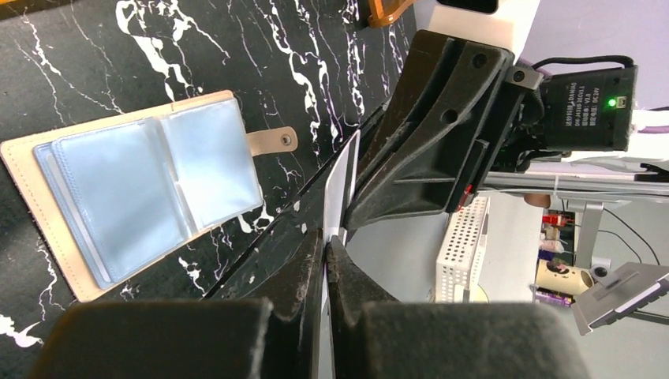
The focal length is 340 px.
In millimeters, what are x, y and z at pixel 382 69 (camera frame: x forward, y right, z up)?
(532, 84, 192)

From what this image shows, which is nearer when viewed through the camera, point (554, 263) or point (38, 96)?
point (38, 96)

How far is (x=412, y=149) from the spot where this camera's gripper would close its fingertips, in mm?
71

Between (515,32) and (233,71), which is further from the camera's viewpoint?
(233,71)

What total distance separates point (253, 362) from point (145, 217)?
233mm

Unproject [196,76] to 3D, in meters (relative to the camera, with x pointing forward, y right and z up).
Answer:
(0.266, -0.103, 0.092)

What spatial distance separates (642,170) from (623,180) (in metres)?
0.306

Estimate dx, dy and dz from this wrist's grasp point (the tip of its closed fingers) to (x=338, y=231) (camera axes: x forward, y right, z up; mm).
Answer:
(15, 7, -1)

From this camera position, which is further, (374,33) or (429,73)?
(374,33)

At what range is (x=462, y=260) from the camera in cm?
80.9

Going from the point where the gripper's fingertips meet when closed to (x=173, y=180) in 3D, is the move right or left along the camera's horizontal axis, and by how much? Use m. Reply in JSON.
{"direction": "left", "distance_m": 0.111}

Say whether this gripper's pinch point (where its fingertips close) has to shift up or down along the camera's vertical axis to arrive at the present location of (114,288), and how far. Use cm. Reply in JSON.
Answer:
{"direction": "down", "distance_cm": 4.7}

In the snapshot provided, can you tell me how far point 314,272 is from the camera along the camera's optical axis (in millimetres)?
94

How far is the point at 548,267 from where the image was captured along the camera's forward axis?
274.7cm

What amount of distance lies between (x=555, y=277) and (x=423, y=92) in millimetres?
3047

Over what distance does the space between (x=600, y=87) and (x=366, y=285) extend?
221 millimetres

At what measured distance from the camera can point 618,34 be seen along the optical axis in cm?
54.5

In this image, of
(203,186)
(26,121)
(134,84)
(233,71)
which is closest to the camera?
(26,121)

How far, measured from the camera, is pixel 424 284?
2.687 ft

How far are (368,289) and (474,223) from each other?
89.4 centimetres

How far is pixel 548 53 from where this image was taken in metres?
0.607

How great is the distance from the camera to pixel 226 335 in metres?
0.031

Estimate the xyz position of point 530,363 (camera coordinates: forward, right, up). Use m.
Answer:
(0.030, 0.018, -0.015)

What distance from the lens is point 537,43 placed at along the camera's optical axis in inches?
23.85

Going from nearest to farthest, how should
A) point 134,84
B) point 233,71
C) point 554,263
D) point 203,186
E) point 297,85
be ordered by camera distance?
point 134,84 → point 203,186 → point 233,71 → point 297,85 → point 554,263

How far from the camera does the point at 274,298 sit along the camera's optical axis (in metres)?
0.073

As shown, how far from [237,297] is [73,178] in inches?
7.04
